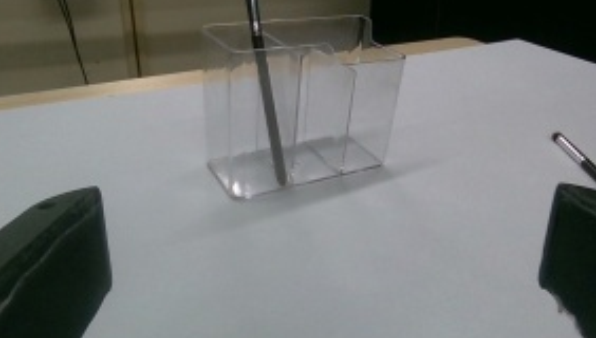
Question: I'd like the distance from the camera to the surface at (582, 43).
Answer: 115.0 cm

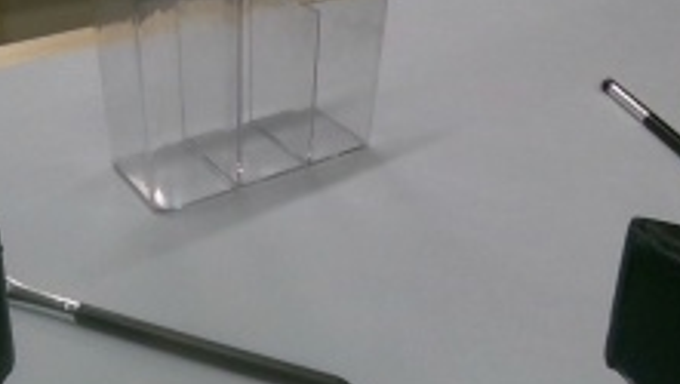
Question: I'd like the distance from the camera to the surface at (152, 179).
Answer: 28.4 cm

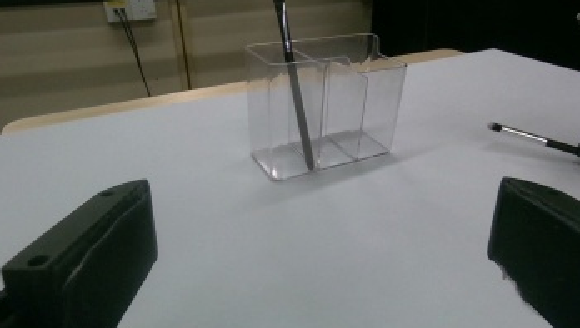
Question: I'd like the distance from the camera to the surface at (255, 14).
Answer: 156.7 cm

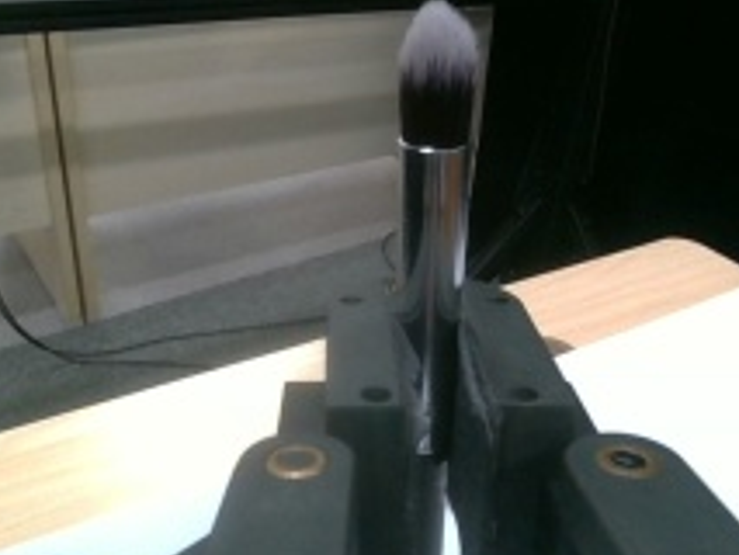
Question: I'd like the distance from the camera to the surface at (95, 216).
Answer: 153.6 cm

